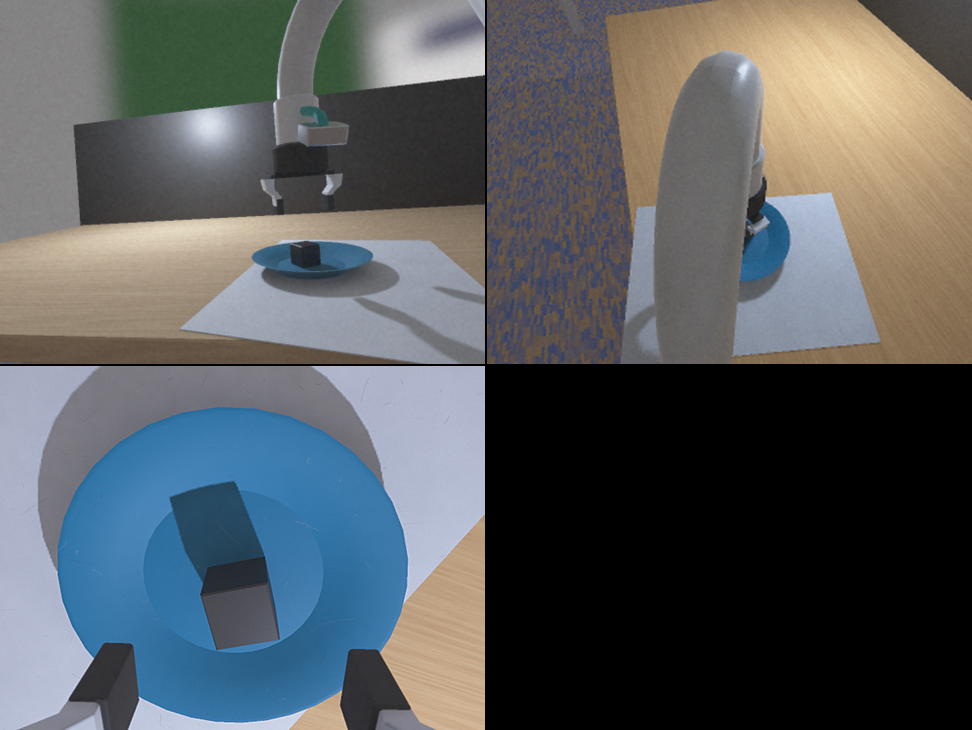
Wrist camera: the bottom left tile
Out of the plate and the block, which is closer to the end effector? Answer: the block
